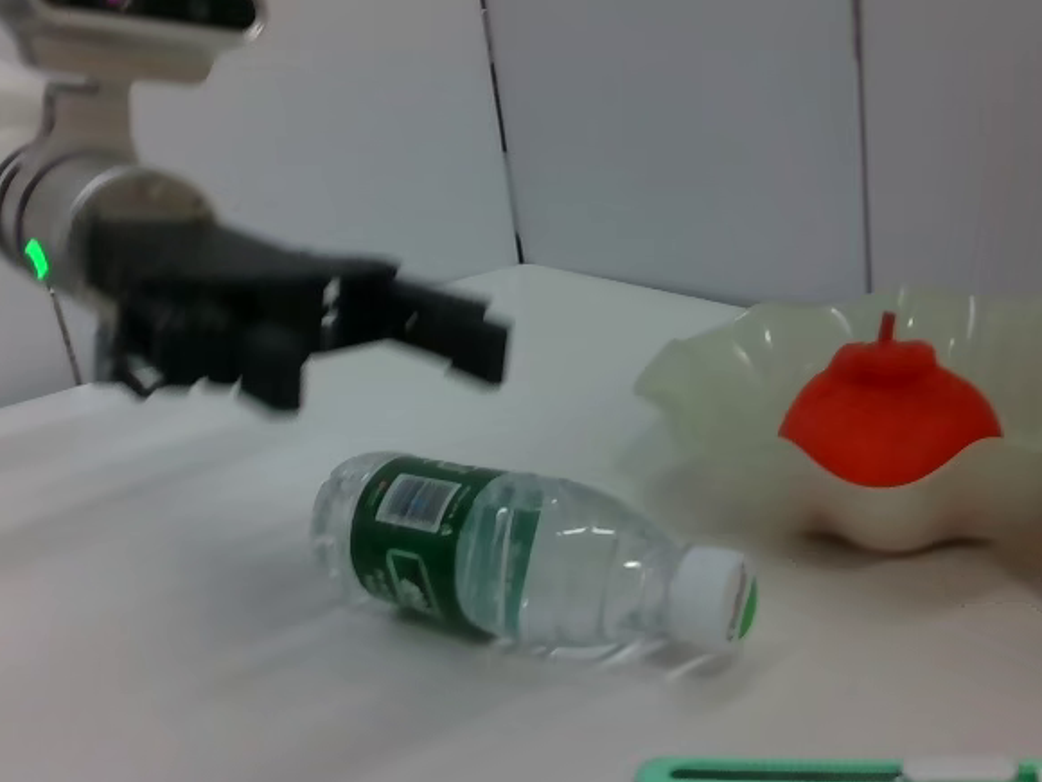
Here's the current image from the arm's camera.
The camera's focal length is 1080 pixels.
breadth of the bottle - 6.2 centimeters
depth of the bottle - 38.2 centimeters
